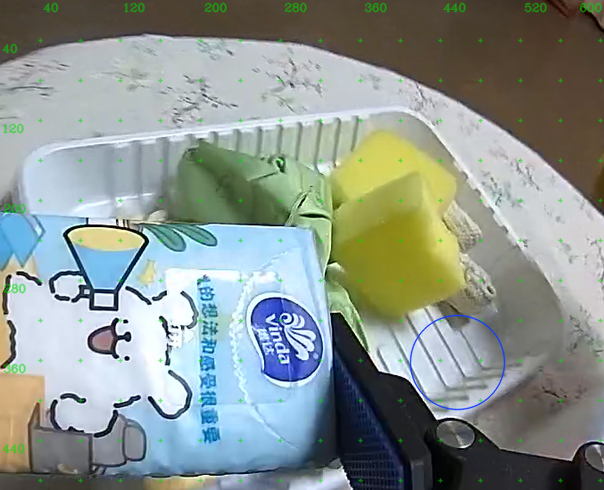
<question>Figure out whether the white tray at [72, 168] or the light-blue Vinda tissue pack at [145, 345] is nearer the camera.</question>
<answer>the light-blue Vinda tissue pack</answer>
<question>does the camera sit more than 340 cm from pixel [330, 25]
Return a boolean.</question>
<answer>false</answer>
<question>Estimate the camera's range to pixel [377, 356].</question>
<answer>28 cm</answer>
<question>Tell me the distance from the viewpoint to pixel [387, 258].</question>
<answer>27 cm</answer>
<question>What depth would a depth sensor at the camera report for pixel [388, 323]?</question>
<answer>30 cm</answer>
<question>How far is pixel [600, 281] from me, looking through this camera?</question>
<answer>39 cm</answer>
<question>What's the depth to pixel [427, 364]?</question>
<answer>29 cm</answer>
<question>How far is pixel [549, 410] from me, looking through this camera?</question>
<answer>30 cm</answer>
